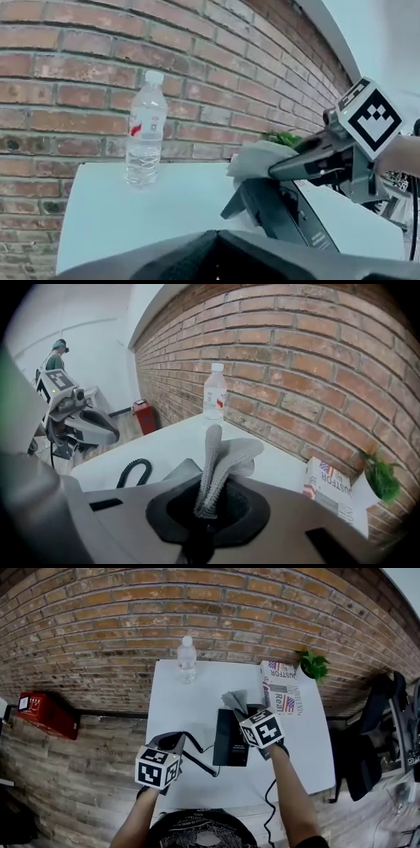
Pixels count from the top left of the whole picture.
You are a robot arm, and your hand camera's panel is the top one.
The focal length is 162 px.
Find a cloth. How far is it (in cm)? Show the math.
Pixel: (254, 163)
Edges: (227, 169), (293, 150)
Apparent size = √((293 - 227)² + (169 - 150)²) = 69 px
True size ≈ 11.4 cm
Depth = focal length · true size / apparent size = 162 · 11.4 / 69 = 26.8 cm
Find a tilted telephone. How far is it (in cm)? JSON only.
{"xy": [293, 215], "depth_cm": 22.1}
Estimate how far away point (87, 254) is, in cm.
14.9
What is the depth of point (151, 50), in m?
0.338
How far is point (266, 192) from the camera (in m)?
0.236
